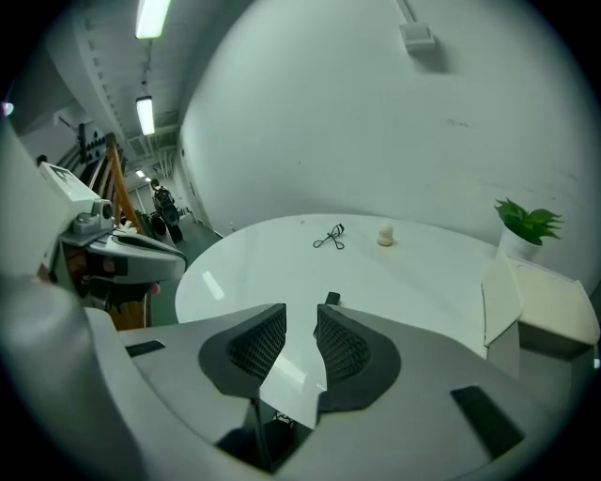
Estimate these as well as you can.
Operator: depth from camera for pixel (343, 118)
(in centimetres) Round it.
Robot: about 40 centimetres
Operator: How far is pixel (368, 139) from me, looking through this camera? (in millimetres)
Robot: about 391 millimetres
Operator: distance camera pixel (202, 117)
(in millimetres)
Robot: about 1058 millimetres
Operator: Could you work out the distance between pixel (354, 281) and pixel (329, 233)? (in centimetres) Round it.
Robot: about 18 centimetres
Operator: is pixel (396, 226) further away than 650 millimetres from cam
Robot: nope
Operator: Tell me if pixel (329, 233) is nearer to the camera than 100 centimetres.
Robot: yep
